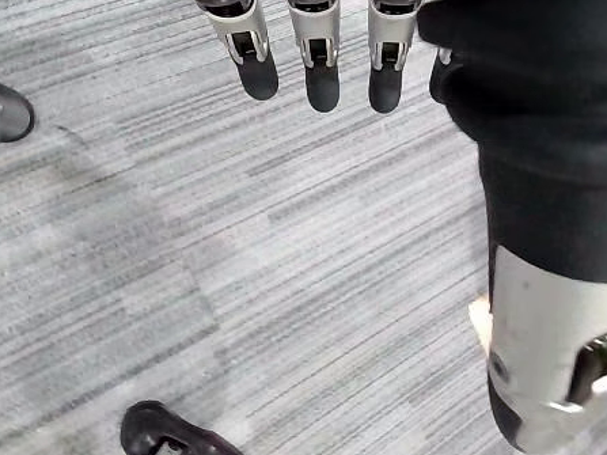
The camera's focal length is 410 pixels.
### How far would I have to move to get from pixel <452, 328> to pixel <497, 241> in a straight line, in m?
0.615 m.

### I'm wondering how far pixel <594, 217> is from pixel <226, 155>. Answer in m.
0.519 m.

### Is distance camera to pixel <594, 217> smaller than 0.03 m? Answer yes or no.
No.

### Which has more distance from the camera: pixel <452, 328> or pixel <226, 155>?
Pixel <452, 328>.

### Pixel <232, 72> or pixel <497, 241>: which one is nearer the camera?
Pixel <497, 241>.

